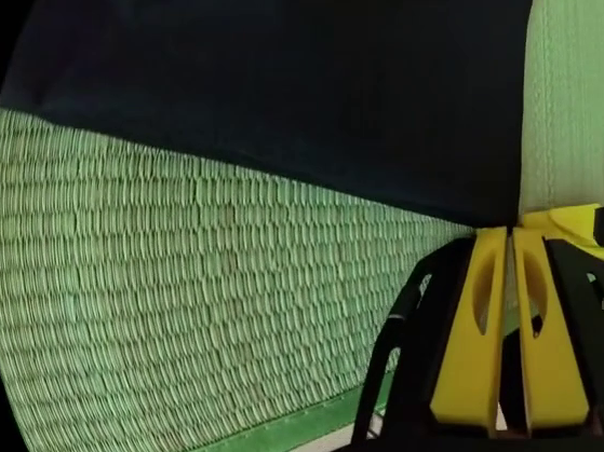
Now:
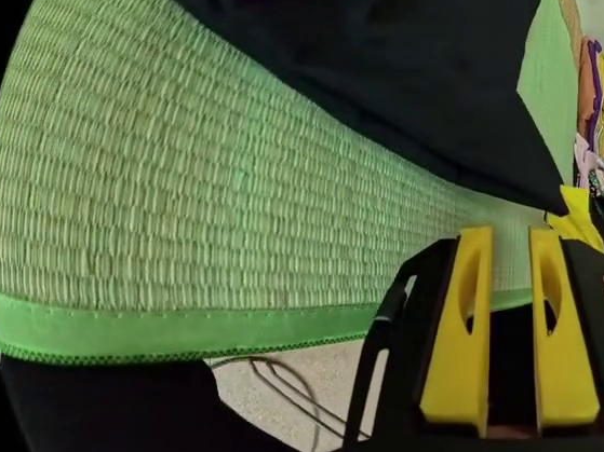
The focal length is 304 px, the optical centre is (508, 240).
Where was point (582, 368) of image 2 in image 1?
moved
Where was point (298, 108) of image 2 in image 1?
[137, 171]
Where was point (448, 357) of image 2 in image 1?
moved
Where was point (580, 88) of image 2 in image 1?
out of view
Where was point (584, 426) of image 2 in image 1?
on the gripper
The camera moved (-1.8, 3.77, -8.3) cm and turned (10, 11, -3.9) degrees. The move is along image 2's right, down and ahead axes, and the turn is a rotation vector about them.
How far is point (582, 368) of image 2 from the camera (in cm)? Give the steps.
Same point in image 1: it moved, so can't triangulate
Depth ≈ 7.1 cm
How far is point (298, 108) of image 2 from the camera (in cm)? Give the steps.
Same point in image 1: (137, 171)
Lens distortion: too large to triangulate
Depth ≈ 10.8 cm
